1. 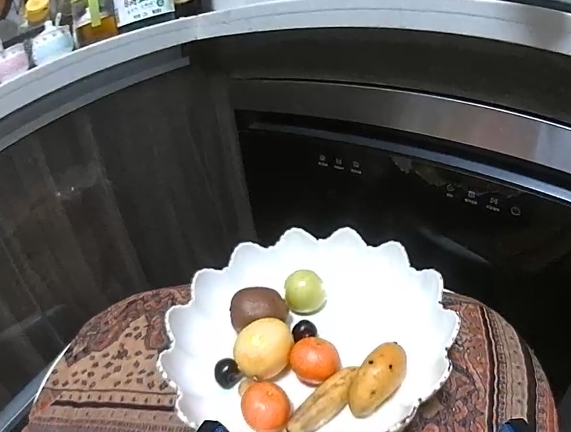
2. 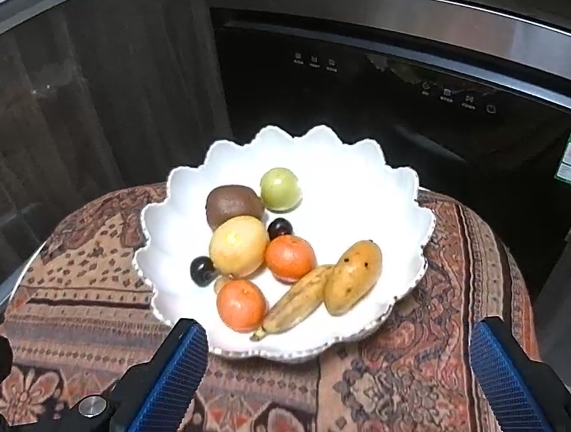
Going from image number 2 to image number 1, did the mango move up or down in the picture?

down

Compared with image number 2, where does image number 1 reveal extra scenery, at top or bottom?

top

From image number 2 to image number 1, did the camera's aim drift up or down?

up

